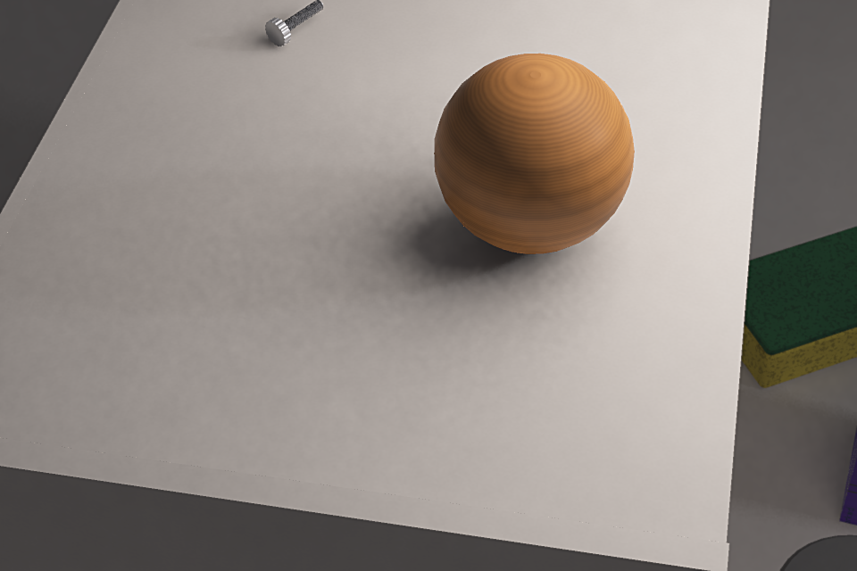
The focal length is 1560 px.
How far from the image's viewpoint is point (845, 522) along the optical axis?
79.9 centimetres

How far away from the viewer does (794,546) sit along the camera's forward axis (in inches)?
31.16

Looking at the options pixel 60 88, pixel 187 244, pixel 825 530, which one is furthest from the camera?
pixel 60 88

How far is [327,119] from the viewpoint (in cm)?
37.8

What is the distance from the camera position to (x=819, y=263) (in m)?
0.882

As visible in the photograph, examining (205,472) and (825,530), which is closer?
(205,472)

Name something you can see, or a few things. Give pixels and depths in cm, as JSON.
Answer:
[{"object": "bolt", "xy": [284, 28], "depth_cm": 39.4}]

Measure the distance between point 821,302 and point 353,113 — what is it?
21.20 inches

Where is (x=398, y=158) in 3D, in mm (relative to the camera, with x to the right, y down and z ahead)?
(-7, -30, 368)

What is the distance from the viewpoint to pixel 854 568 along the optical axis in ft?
2.149

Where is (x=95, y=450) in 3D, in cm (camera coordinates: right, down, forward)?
(-6.6, 3.3, 31.0)

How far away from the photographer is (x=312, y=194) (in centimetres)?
36.0

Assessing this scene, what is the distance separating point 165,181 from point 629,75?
0.117 metres

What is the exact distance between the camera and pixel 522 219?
320mm

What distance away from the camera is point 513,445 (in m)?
0.307

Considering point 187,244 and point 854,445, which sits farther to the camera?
point 854,445

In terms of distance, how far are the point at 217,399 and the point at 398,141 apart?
87 millimetres
